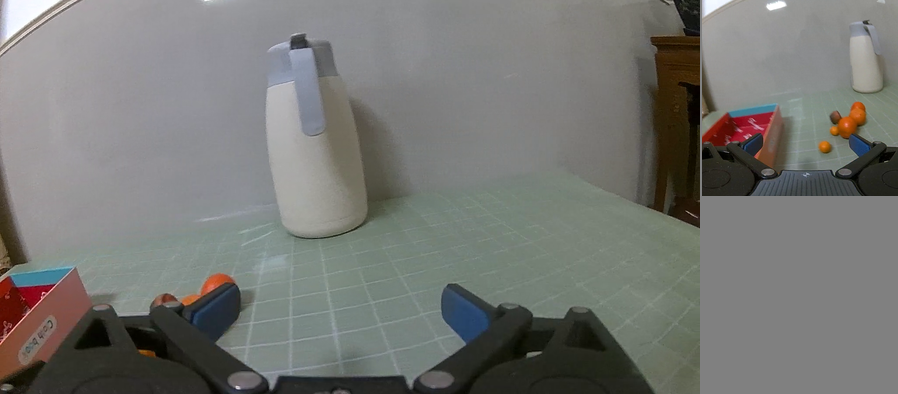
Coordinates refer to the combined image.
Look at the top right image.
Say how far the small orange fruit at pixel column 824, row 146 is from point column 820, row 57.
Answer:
41.4 cm or so.
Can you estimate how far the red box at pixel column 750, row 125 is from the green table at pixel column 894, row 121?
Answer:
Looks like 38.4 cm.
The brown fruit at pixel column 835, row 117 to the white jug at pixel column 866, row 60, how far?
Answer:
~25.0 cm
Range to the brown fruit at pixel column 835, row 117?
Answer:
About 29.1 cm from the camera.
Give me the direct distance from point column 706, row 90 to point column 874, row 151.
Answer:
Around 81.6 cm.
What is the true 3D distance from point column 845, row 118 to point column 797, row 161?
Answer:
The distance is about 12.2 cm.
